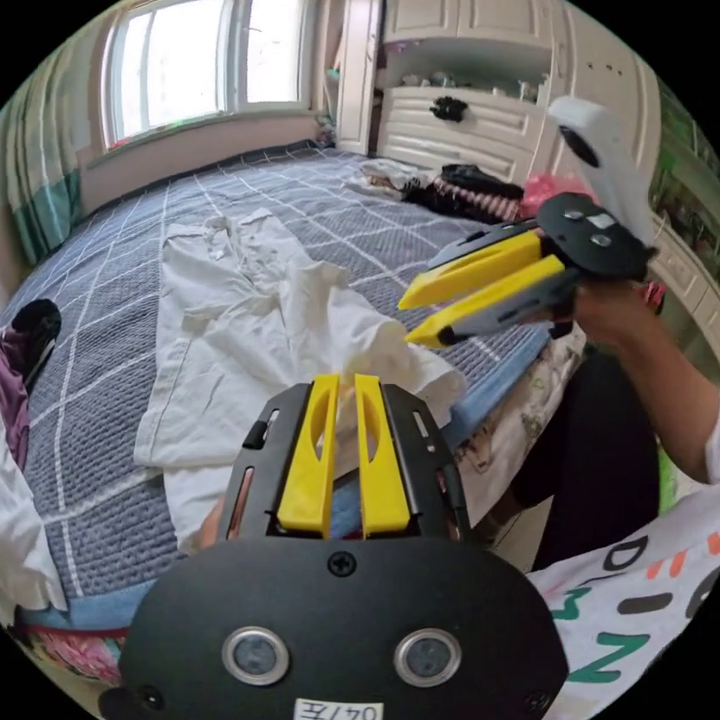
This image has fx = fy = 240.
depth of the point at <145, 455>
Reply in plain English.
The point at <145, 455> appears at a camera distance of 6.5 inches.
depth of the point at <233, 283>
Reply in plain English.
The point at <233, 283> appears at a camera distance of 13.7 inches.
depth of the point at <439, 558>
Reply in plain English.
The point at <439, 558> appears at a camera distance of 1.7 inches.
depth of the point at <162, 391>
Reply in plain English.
The point at <162, 391> appears at a camera distance of 8.5 inches.
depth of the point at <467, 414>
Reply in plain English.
The point at <467, 414> appears at a camera distance of 10.3 inches.
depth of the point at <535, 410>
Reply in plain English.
The point at <535, 410> appears at a camera distance of 11.8 inches.
